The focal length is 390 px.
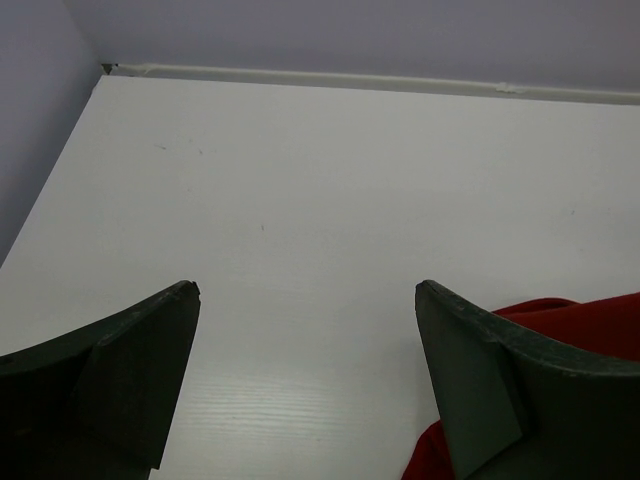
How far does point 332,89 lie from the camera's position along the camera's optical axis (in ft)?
1.839

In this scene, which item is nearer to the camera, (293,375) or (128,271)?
(293,375)

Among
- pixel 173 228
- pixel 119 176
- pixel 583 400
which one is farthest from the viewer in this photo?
pixel 119 176

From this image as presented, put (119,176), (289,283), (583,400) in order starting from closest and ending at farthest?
(583,400), (289,283), (119,176)

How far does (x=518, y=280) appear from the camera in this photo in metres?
0.415

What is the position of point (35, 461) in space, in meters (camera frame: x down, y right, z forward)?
(0.038, -0.051, 0.069)

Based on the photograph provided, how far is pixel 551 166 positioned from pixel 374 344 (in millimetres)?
328

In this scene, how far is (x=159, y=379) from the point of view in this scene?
4.52 inches

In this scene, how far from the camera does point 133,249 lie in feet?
1.426

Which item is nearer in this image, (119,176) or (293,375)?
(293,375)

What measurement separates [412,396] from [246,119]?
15.82 inches

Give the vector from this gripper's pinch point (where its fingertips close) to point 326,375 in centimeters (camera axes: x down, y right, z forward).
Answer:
(10.6, 0.9, 21.9)

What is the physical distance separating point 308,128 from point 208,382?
338 millimetres

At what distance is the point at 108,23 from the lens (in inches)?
21.58

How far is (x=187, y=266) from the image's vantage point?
425mm

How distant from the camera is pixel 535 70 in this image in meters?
0.553

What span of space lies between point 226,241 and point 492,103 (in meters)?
0.413

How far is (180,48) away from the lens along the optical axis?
1.889 ft

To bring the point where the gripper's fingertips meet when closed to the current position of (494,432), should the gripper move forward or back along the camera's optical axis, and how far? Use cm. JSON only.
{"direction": "back", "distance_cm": 6.5}

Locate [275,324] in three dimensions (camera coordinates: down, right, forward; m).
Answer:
(0.079, -0.047, 0.393)

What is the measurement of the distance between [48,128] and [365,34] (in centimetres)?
44.3

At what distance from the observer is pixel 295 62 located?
57.9 cm

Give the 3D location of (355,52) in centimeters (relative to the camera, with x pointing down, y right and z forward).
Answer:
(-27.6, 4.7, 55.7)

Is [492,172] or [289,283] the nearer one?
[289,283]

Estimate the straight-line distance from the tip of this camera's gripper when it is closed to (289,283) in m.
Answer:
0.268

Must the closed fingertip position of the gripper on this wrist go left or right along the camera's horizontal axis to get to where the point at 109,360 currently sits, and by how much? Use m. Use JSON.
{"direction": "left", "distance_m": 0.043}

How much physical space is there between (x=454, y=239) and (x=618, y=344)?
179 millimetres
